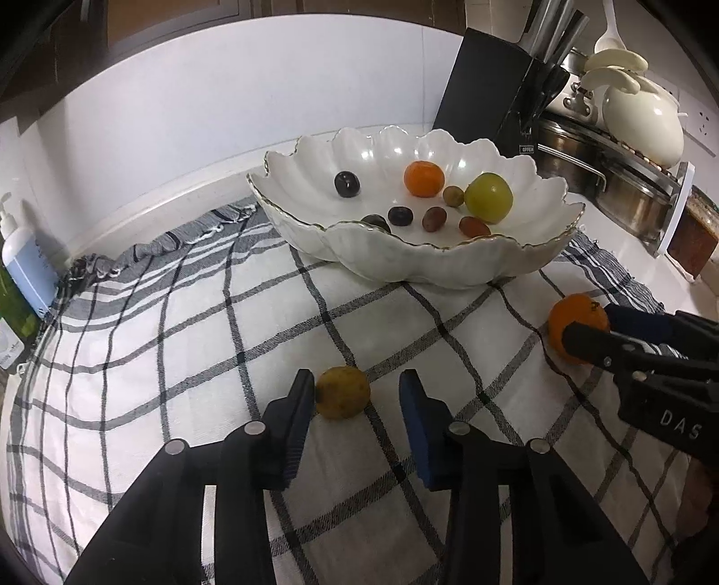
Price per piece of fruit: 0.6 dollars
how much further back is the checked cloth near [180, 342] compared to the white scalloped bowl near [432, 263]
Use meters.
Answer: About 0.034 m.
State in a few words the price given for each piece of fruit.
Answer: 0.6 dollars
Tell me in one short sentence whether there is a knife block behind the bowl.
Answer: Yes, there is a black knife block behind the bowl.
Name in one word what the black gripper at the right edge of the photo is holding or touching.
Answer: Orange
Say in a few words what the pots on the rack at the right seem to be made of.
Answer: Shiny metal
